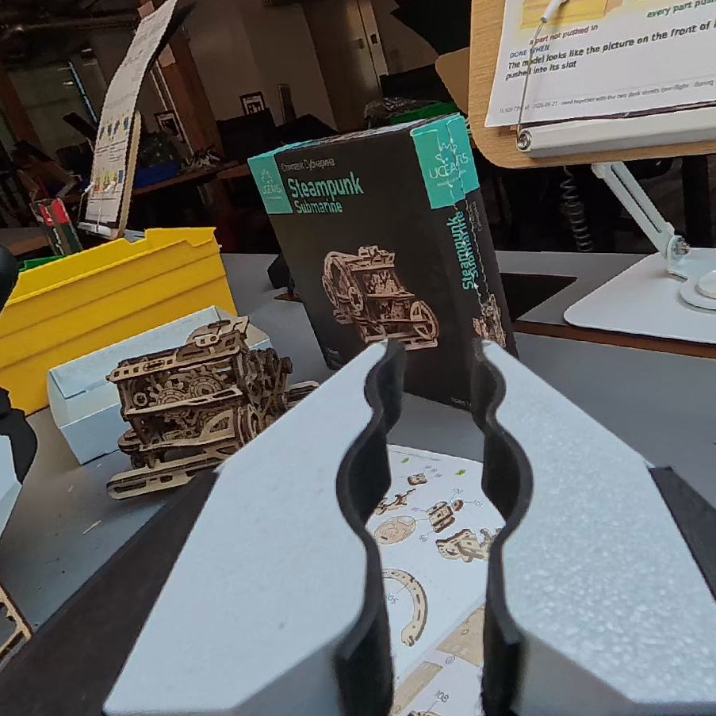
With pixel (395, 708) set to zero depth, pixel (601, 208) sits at 73.6 in.
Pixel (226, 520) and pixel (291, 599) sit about 0.7 in from each other.
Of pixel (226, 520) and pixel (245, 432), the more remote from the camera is pixel (245, 432).
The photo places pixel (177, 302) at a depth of 28.2 in.
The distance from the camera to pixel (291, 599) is 3.0 in.
